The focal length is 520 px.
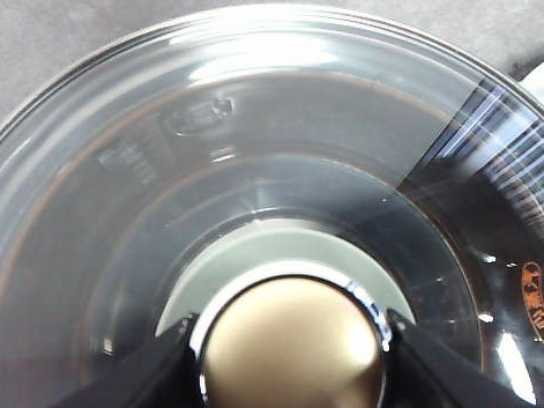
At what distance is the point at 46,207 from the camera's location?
16.7 cm

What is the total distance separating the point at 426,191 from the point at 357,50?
53 mm

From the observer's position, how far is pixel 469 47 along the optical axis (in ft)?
1.134

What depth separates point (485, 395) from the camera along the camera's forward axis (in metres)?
0.086

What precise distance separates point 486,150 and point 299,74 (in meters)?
0.067

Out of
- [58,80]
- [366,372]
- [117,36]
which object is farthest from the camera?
[117,36]

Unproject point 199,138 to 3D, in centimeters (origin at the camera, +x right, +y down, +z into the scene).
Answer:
(-2.4, -2.2, 17.5)

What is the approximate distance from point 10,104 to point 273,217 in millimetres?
234

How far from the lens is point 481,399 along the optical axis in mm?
85

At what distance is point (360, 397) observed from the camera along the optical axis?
0.110 metres

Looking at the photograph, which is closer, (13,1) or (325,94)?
(325,94)

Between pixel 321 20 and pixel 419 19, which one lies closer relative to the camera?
pixel 321 20

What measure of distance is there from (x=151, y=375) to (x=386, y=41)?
0.412 ft

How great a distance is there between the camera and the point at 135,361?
103 millimetres

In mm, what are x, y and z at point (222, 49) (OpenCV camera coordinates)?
(-16, -49, 169)

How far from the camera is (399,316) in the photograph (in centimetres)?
12.6

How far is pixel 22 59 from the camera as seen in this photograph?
1.128ft

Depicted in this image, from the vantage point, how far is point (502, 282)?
0.565 ft

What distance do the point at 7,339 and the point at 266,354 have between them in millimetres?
97

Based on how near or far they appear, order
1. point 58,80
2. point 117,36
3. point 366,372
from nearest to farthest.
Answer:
point 366,372, point 58,80, point 117,36

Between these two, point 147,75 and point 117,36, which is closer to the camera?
point 147,75

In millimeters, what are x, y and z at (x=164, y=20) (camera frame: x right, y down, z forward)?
(-70, -119, 350)

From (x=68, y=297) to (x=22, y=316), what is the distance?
1.4 cm
